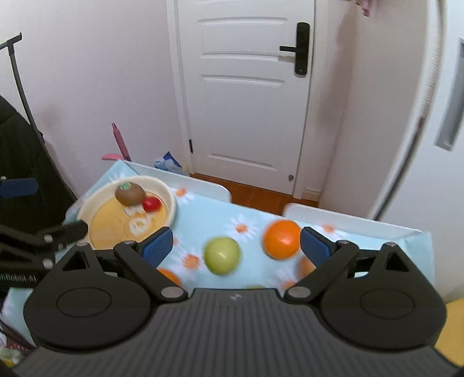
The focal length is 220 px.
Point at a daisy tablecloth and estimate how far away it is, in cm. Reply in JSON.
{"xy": [209, 212], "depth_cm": 38.9}
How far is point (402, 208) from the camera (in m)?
0.34
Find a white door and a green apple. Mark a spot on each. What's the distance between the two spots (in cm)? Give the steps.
White door: at (246, 101), depth ≈ 118.4 cm
Green apple: at (222, 255), depth ≈ 27.3 cm
Gap in the image plane ≈ 54.4 cm
Depth gap = 118.4 - 27.3 = 91.1 cm
Total distance = √(gap in the image plane² + depth gap²) = √(54.4² + 91.1²) = 106.1 cm
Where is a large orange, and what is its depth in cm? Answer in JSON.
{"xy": [282, 239], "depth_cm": 29.3}
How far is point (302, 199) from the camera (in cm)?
147.1
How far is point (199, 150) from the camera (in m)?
1.54
